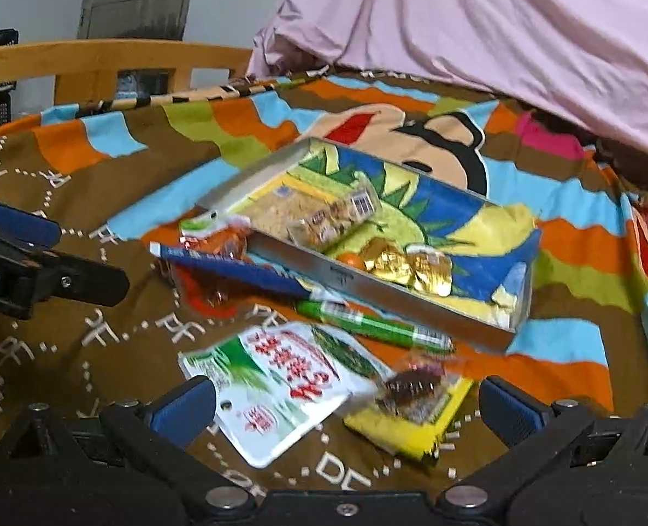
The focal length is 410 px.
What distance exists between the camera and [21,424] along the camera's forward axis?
6.8cm

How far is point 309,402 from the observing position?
9.20 inches

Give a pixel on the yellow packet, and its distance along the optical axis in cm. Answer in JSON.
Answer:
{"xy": [413, 410], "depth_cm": 23.2}

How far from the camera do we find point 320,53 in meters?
0.87

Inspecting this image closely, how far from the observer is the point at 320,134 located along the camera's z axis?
0.63 metres

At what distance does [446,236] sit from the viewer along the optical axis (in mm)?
490

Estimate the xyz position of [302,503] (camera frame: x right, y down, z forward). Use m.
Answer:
(-0.004, 0.036, 0.054)

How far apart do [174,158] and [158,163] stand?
1.04 inches

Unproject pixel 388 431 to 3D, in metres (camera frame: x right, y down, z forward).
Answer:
(0.036, 0.096, 0.217)

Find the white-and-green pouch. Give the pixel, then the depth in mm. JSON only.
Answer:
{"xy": [282, 385], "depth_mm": 246}

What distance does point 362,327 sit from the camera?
1.096 feet

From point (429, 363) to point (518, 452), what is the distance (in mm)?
225

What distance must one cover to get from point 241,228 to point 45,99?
205.9 centimetres

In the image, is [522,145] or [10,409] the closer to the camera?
[10,409]

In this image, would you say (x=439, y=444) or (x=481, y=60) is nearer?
(x=439, y=444)

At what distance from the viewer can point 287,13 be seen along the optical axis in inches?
33.75

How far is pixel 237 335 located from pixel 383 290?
0.14 m

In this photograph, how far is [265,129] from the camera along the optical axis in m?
0.63

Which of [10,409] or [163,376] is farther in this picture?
[163,376]
